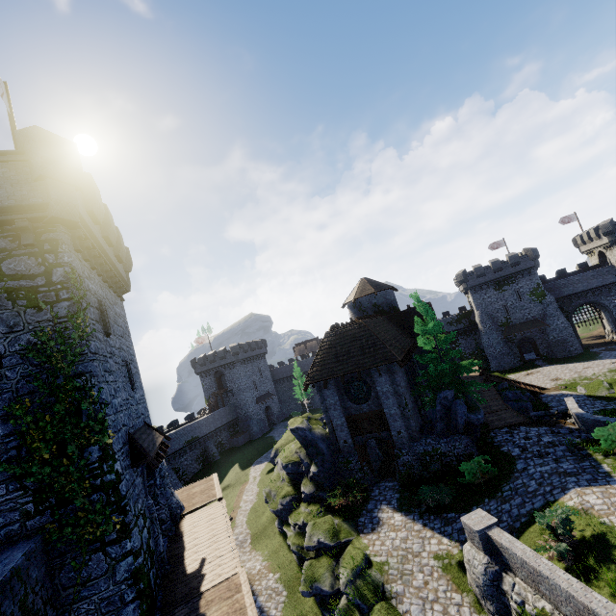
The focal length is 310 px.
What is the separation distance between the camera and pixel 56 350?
10.2 m

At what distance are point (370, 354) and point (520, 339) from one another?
138 ft

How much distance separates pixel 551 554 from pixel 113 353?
59.8ft

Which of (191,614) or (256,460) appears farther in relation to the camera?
(256,460)

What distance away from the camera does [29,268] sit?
34.7ft

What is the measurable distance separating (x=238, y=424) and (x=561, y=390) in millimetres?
48532

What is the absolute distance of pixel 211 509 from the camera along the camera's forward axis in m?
17.1

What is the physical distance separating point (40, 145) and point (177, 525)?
60.1ft

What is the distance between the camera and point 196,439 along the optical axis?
4747 cm

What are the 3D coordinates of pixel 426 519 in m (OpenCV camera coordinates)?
(6.14, 10.91, 15.90)

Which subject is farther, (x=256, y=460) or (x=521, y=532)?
(x=256, y=460)

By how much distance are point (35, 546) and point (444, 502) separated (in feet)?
56.1

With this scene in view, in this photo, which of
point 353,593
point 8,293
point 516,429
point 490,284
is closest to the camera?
point 8,293

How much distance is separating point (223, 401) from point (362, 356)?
4272 centimetres

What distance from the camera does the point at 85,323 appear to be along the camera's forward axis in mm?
10719

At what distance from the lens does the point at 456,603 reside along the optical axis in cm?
1195

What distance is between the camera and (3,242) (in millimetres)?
10492

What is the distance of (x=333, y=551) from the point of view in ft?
53.9

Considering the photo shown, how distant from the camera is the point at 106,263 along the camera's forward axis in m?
15.6

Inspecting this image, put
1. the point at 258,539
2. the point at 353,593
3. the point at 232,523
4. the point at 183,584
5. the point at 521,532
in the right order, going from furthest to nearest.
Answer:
the point at 232,523
the point at 258,539
the point at 353,593
the point at 521,532
the point at 183,584

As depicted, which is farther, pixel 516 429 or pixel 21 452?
pixel 516 429

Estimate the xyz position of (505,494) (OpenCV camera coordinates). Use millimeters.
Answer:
(9272, 8730, 14438)

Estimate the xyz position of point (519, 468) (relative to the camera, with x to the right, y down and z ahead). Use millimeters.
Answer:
(10455, 7931, 15242)
